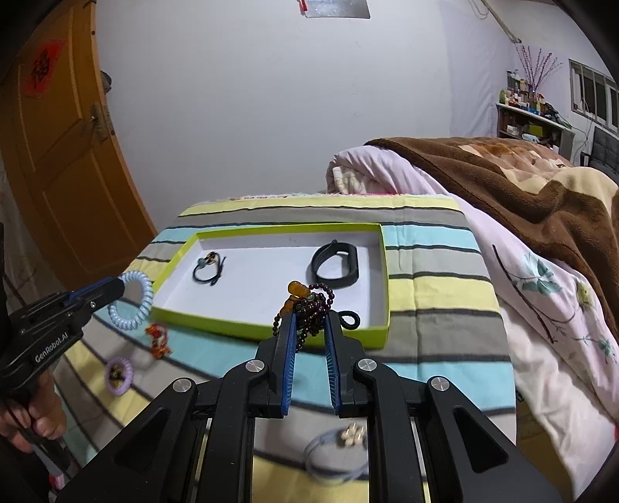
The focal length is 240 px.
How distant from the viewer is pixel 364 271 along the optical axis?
26.7 centimetres

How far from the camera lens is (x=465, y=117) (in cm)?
129.4

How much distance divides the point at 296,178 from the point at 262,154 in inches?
9.76

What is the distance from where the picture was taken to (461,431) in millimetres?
45

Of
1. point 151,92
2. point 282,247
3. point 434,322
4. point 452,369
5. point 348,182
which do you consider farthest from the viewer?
point 151,92

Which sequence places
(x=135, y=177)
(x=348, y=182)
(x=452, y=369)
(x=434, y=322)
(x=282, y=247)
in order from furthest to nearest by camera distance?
(x=135, y=177) > (x=348, y=182) > (x=282, y=247) > (x=434, y=322) > (x=452, y=369)

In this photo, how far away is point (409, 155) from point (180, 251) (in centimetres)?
57.2

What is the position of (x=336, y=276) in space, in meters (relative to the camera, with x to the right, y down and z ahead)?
(0.032, 0.019, 0.268)

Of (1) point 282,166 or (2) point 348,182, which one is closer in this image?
(2) point 348,182

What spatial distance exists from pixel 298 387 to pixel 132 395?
0.19 meters

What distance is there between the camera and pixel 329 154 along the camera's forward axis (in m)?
1.29

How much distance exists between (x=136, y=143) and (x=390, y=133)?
1518mm

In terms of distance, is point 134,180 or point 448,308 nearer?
point 448,308

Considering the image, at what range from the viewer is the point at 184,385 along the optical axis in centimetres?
6.0

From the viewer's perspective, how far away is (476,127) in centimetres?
136.7

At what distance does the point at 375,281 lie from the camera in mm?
252

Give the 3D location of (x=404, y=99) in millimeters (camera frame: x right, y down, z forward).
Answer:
(611, -1010, 1158)

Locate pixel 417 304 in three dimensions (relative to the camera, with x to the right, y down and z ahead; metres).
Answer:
(0.109, 0.045, 0.217)

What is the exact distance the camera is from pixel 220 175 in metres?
1.21

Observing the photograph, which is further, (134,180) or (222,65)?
(134,180)

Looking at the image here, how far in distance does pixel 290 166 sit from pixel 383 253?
117.1cm

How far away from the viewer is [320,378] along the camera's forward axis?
0.18 meters

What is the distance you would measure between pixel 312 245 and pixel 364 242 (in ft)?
0.22
